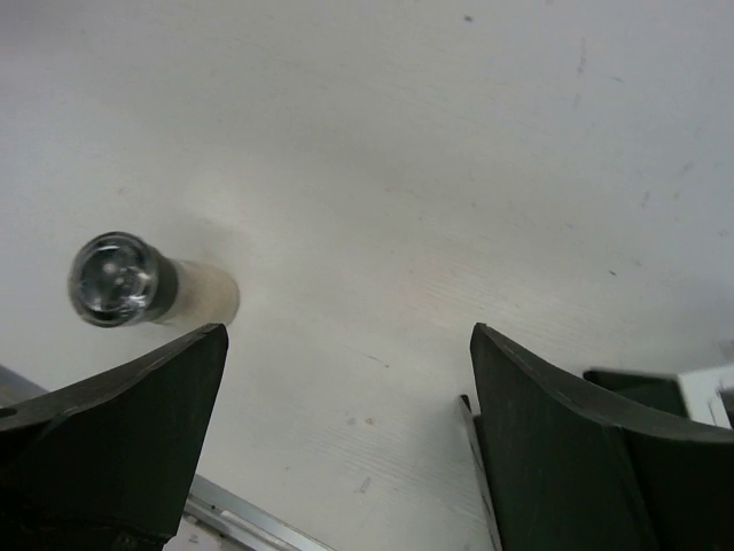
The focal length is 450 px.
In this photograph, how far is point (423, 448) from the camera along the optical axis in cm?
36.8

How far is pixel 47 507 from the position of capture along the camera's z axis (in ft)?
0.220

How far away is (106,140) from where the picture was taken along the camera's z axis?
0.457 meters

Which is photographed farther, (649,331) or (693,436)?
(649,331)

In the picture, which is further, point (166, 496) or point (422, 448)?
point (422, 448)

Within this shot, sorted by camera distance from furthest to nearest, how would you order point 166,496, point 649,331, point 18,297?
1. point 18,297
2. point 649,331
3. point 166,496

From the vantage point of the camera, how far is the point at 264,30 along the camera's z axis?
0.449m

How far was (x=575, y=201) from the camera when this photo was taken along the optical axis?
14.96 inches

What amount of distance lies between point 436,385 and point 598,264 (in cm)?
16.7

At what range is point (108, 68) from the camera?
18.50 inches

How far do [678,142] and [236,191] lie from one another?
1.284 ft

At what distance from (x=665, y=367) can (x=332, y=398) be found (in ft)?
0.885

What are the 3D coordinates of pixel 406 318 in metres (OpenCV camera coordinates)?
(0.034, 0.031, 0.386)

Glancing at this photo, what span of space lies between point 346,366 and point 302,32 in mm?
328

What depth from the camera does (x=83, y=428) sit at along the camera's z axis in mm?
75

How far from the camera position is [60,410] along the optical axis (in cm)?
7.6

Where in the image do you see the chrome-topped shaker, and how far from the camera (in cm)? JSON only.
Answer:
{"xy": [147, 288], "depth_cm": 28.3}

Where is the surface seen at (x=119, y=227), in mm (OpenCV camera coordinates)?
(-244, -54, 440)
